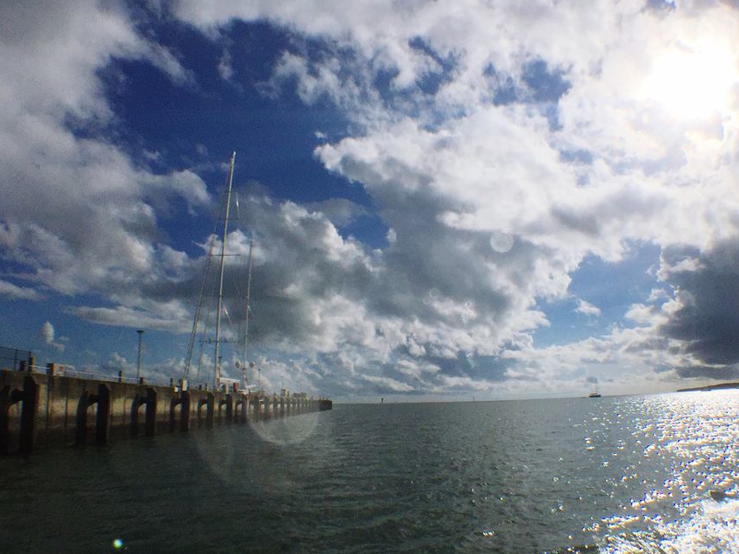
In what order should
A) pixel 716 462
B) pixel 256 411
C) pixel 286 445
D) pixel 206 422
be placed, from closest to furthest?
pixel 716 462 < pixel 286 445 < pixel 206 422 < pixel 256 411

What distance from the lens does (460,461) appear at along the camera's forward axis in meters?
20.6

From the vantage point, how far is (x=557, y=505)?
11390mm

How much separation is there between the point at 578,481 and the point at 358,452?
13.4m

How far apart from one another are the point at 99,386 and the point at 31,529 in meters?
20.3

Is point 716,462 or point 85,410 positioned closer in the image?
point 716,462

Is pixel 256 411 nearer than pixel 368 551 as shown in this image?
No

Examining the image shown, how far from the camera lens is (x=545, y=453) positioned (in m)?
22.4

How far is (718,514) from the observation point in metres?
10.5

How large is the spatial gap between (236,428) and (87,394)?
819 inches

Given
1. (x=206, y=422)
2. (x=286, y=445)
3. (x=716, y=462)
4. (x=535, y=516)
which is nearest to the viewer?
(x=535, y=516)

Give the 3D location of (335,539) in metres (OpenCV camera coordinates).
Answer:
(-0.64, 5.43, 9.08)

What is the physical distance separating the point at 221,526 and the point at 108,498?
16.1ft

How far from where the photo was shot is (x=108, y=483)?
15.3 m

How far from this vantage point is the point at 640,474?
16158 mm

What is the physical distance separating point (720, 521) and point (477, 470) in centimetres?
915

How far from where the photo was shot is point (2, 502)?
40.8 feet

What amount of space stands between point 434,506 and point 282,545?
15.2ft

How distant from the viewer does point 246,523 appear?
10.4m

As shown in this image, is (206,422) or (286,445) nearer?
(286,445)

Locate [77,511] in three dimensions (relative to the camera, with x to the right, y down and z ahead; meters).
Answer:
(-7.00, 5.80, 11.51)

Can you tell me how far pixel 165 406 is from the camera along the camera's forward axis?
122 ft

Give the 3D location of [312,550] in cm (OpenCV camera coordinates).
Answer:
(-102, 523, 841)
